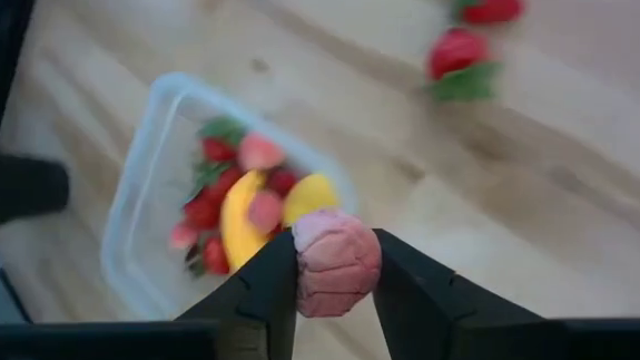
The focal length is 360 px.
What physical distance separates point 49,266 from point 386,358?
446 mm

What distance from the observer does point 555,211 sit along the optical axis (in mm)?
199

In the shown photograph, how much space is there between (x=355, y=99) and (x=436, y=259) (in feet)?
0.384

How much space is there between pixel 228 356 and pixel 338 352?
251mm

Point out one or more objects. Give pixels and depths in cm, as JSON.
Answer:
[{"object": "pink fruit", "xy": [335, 260], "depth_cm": 9.4}, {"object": "lemon", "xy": [312, 194], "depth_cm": 23.6}]

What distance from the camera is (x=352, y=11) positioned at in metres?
0.249

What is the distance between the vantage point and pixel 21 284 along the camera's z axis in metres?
0.488

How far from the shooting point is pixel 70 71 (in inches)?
16.72

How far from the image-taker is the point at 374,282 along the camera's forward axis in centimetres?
9.8

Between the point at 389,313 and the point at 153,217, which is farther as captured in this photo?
the point at 153,217

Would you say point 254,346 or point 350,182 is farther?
point 350,182

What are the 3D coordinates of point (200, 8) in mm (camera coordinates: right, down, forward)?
(-107, -154, 323)

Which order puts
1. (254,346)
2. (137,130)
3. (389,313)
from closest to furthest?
1. (254,346)
2. (389,313)
3. (137,130)

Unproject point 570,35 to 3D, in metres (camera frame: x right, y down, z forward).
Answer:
(0.131, -0.076, 0.193)

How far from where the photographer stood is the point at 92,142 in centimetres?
40.5

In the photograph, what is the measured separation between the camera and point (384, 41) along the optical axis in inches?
9.44

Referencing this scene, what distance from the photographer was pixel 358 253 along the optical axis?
9.6cm

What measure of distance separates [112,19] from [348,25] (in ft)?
0.942
